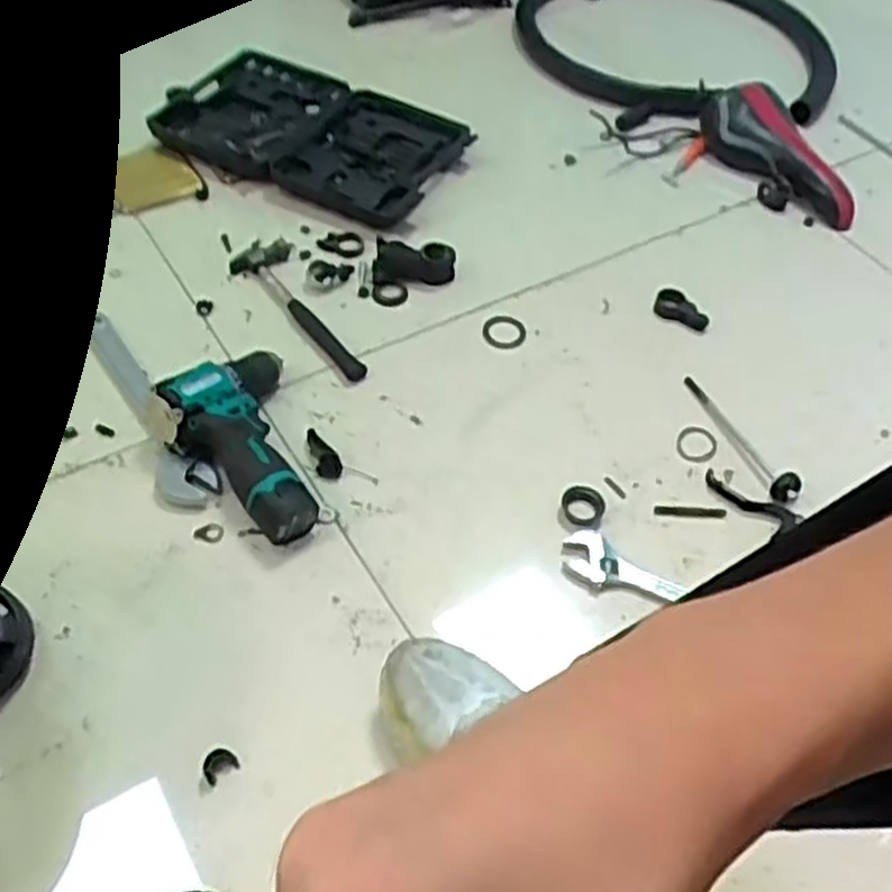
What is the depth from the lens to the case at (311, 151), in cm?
114.8
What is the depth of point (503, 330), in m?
1.00
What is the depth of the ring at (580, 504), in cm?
85.9
